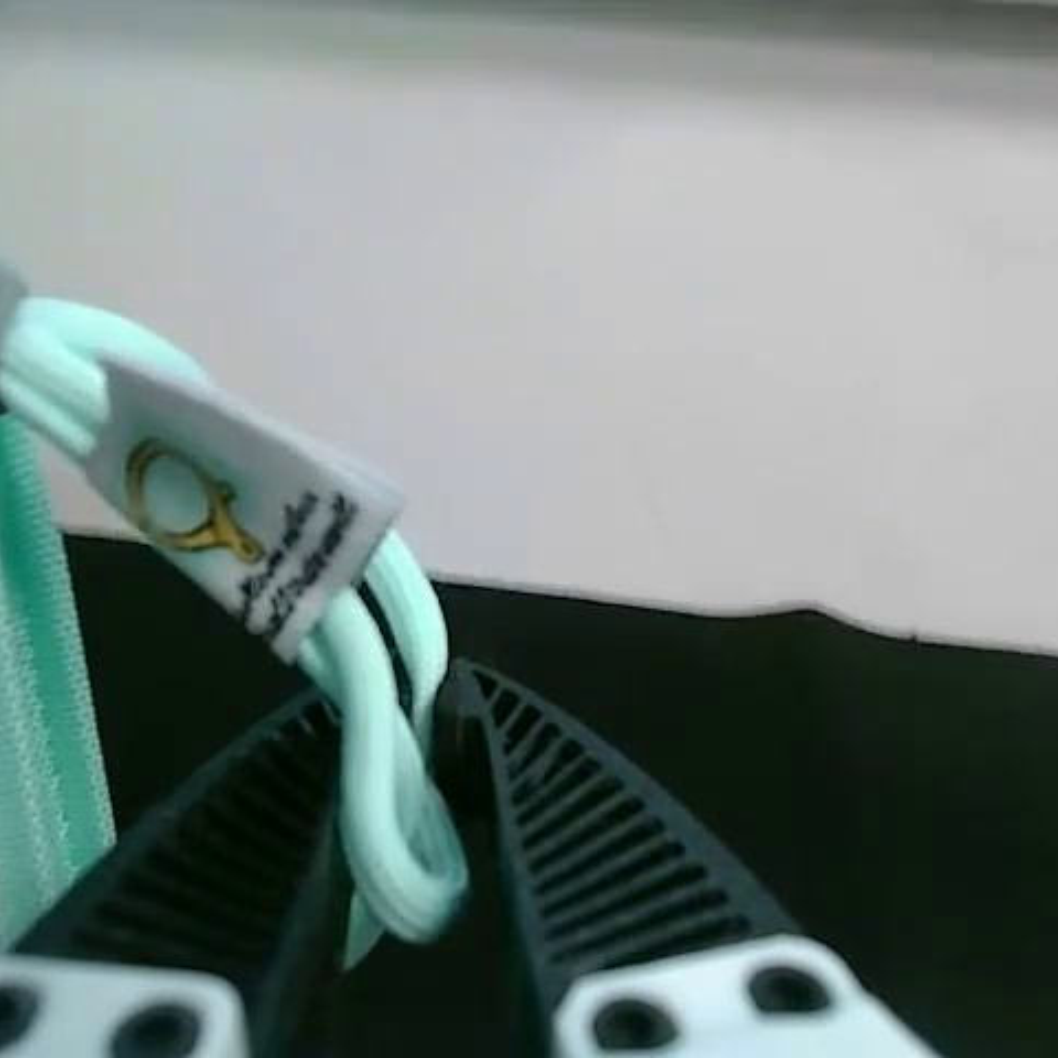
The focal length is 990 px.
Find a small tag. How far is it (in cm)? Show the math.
Location: (270, 519)
Endpoints: (107, 380), (348, 583)
Size in pixels = √((348 − 107)² + (583 − 380)²) = 315 px
Actual size ≈ 3.1 cm
Depth = focal length × actual size / size in pixels = 990 × 3.1 / 315 = 9.7 cm
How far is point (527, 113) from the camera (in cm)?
36.8
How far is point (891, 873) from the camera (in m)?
0.315
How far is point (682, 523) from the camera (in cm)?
43.6
